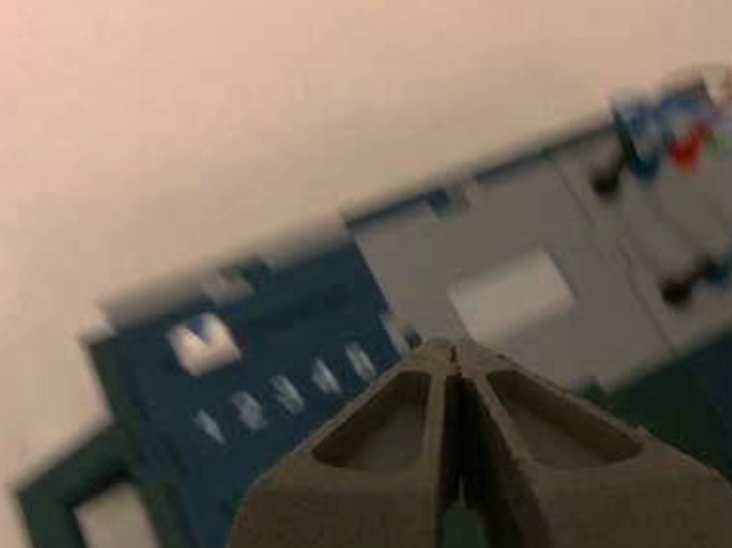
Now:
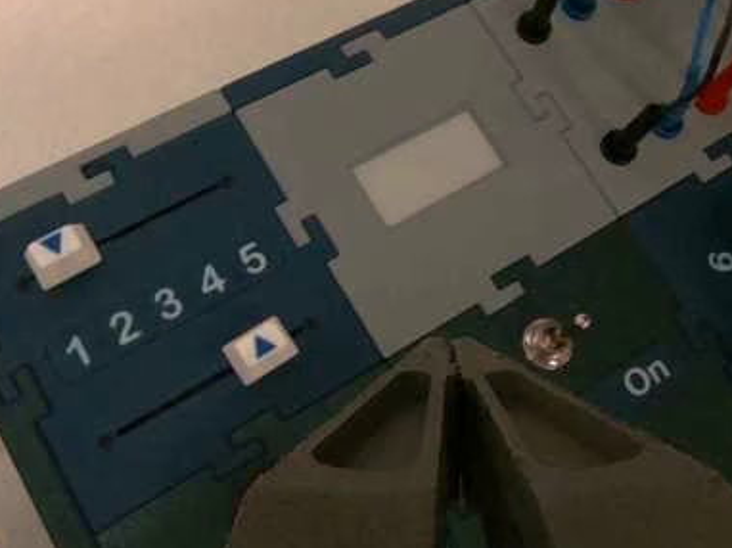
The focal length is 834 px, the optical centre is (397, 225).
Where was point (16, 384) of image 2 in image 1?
[156, 452]
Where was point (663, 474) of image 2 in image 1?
on the gripper
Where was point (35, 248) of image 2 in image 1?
[178, 330]
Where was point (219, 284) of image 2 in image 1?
[335, 385]
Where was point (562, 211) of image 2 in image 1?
[625, 344]
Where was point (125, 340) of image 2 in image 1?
[253, 424]
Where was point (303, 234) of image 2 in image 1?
[404, 344]
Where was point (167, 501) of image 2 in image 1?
out of view
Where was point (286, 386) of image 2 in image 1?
hidden
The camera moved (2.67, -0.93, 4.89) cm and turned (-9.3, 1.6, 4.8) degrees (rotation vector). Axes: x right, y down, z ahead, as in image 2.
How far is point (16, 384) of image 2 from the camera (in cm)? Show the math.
Match in image 1: (156, 452)
Lens distortion: small
With the camera's turn undone = (156, 452) rotated by (9.3, -1.6, -4.8) degrees = (153, 333)
Shift in x = 153 - 16 = 137 px
Pixels from centre = 153 - 397 = -244 px
Depth = (focal length × move right - pixels from centre × move ahead) / shift = (834 × 2.67 - (-244) × 4.89) / 137 = (2226.78 - (-1193.16)) / 137 = 3419.94 / 137 = 25.0 cm
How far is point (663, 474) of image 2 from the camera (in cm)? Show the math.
Match in image 1: it moves with the camera, so can't triangulate
Depth ≈ 8.8 cm
